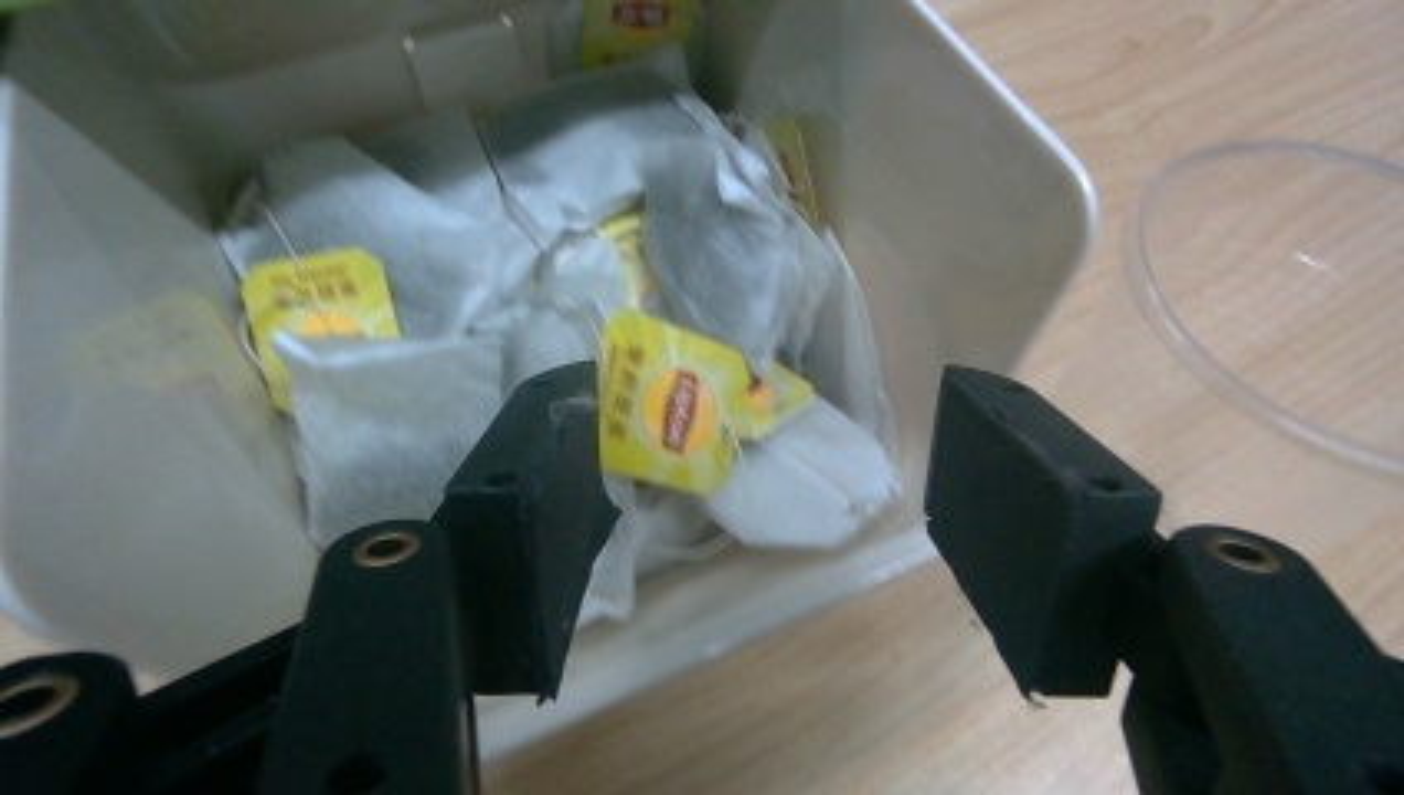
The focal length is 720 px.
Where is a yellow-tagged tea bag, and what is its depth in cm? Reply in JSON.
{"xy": [312, 296], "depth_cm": 14.7}
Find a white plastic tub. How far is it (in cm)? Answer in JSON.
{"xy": [918, 210], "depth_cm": 13.4}
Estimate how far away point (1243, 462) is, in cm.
21.0
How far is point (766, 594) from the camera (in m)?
0.187
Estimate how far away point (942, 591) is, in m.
0.193
